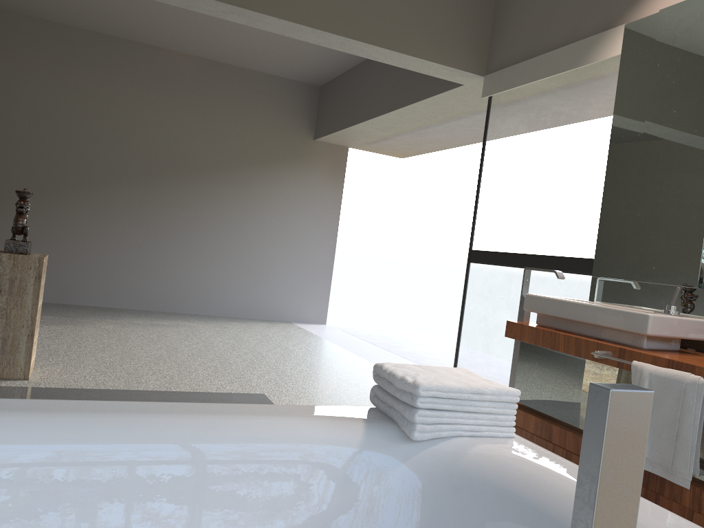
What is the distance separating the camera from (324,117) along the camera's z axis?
7.43m

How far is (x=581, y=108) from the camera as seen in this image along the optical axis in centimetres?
894

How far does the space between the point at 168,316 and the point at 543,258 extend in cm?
449

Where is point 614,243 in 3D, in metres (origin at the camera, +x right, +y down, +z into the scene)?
(1.33, -0.08, 3.08)

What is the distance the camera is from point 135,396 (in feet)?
11.1

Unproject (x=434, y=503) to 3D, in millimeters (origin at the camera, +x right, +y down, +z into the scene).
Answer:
(198, 589, 1460)

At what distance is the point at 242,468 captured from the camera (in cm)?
141

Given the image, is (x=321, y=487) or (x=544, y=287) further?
(x=544, y=287)

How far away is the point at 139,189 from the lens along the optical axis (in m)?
6.92

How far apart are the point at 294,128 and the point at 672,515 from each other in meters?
6.87

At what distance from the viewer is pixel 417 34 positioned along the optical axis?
13.5 feet

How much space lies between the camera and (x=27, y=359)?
3.42m

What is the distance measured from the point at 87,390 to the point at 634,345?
9.14 ft

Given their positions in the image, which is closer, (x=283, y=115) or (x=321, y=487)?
(x=321, y=487)

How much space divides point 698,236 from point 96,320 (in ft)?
16.8

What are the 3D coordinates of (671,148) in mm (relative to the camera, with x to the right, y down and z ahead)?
(1478, -505, 2822)

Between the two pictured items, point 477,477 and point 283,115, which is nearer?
point 477,477

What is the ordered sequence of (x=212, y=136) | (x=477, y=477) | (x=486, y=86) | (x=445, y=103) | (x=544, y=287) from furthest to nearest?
(x=212, y=136) > (x=544, y=287) > (x=445, y=103) > (x=486, y=86) > (x=477, y=477)

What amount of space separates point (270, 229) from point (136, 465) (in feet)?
20.7

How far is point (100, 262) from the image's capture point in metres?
6.80

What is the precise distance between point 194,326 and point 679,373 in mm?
4997

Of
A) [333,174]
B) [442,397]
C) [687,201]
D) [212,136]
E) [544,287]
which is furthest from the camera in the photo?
[333,174]

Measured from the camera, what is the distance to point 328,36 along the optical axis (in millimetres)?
3925
